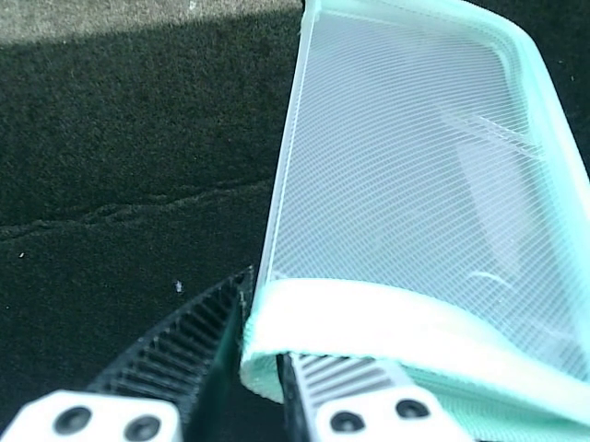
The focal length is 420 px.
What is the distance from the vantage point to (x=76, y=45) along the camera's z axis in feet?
0.71

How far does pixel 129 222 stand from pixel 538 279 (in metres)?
0.20

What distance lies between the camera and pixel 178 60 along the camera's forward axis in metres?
0.22

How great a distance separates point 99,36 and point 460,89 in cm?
18.5

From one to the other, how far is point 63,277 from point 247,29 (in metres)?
0.17

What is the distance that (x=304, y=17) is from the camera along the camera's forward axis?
216 mm

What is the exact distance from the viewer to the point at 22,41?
0.21m

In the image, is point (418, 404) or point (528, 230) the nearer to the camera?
point (418, 404)

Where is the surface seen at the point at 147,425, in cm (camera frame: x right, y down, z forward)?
(-2.4, 3.6, 7.2)

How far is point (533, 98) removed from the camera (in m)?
0.21

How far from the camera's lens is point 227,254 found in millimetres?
239

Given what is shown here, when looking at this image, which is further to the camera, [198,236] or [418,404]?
[198,236]

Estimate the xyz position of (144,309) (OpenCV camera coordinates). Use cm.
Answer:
(-8.3, 5.6, 24.6)

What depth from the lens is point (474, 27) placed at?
212 mm

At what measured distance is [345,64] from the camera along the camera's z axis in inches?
8.01

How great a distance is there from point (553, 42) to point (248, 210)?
0.18m

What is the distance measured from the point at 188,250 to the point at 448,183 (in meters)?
0.14

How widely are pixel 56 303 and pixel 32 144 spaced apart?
3.62 inches

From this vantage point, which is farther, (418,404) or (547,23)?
(547,23)

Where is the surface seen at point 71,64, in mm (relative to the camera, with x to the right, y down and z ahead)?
(-111, -77, 217)

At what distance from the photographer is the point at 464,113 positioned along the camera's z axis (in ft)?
0.69
